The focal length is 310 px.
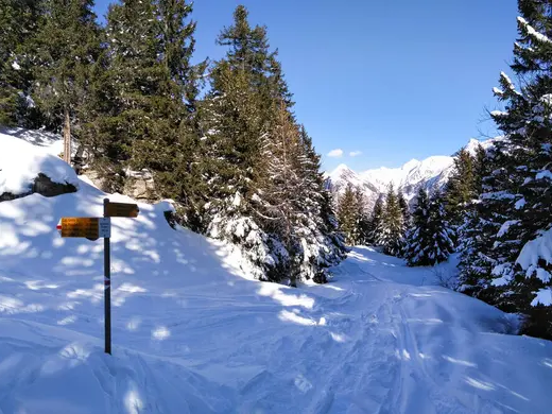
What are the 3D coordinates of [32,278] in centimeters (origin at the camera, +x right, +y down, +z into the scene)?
(-748, 220, 942)

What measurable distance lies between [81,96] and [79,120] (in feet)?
6.77

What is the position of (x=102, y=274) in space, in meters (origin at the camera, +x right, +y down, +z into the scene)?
(-6.22, 2.41, 11.00)

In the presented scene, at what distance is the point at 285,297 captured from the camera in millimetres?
12800

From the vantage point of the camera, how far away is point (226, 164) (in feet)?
54.7

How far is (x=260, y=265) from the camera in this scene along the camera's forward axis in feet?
54.1

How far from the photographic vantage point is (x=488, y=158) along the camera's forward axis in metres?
13.9

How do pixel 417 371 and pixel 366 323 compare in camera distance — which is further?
pixel 366 323

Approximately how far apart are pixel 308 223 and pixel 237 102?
335 inches

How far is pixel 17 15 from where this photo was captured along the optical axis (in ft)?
78.4

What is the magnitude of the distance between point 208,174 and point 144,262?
6705mm

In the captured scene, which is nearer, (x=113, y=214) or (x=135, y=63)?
(x=113, y=214)

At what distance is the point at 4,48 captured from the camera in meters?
22.3

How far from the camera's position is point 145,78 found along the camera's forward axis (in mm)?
19426

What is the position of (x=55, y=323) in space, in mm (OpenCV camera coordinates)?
(-4761, 2511, 6635)

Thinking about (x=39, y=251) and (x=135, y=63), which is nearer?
(x=39, y=251)

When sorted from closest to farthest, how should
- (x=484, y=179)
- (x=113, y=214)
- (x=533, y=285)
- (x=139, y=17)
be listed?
(x=113, y=214) < (x=533, y=285) < (x=484, y=179) < (x=139, y=17)

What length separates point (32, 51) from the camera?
78.8 ft

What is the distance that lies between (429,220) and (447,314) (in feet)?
86.2

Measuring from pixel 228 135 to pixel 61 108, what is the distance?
57.2 ft

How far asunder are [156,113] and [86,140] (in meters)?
7.27

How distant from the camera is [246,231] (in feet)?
54.4

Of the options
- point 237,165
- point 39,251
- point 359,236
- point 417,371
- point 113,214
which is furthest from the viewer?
point 359,236
